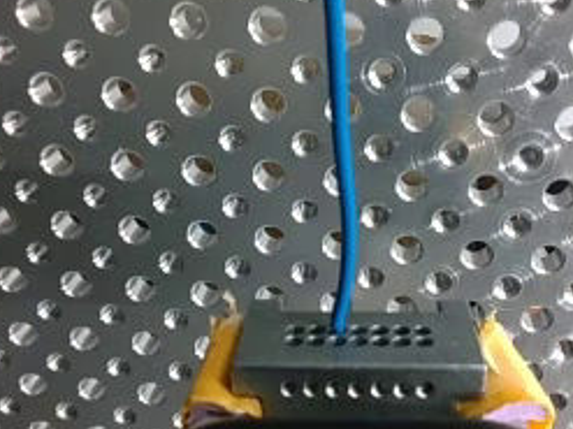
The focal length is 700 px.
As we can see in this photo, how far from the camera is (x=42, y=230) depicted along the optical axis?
0.708 feet

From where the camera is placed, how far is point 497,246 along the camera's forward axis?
0.20 meters

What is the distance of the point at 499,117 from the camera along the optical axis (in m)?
0.18

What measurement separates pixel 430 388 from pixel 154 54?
0.412 ft

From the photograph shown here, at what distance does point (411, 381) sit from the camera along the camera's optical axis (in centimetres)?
10.2

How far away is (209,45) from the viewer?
0.18 meters

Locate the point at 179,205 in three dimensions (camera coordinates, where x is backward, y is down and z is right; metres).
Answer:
(-0.206, -0.003, -0.031)

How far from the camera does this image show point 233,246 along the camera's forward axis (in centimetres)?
20.8

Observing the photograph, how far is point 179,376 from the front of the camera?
233mm

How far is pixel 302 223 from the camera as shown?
0.662 feet

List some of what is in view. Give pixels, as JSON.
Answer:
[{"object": "blue cable", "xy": [339, 144]}, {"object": "grey connector", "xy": [358, 348]}]

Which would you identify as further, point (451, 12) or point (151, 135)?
point (151, 135)

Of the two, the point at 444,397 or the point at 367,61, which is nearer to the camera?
the point at 444,397

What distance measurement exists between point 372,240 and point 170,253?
6.2cm

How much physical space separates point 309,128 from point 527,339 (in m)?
0.09

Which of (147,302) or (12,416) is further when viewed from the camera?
(12,416)

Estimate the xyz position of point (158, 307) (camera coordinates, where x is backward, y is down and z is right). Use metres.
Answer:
(-0.221, 0.029, -0.040)
